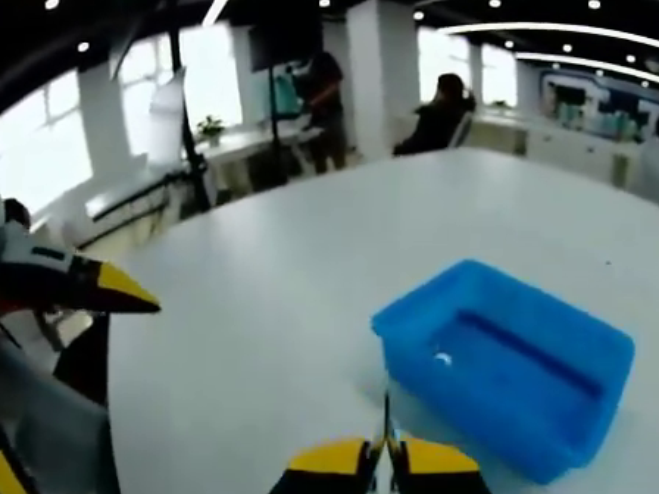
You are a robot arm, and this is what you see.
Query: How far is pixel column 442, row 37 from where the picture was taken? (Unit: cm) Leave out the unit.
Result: 414.6
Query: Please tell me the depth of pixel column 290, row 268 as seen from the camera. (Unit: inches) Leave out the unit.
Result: 16.0
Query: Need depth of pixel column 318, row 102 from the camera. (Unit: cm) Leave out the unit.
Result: 219.5
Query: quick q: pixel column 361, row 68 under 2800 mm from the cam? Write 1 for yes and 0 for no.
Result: 0
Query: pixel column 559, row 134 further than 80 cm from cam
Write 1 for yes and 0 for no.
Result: 1
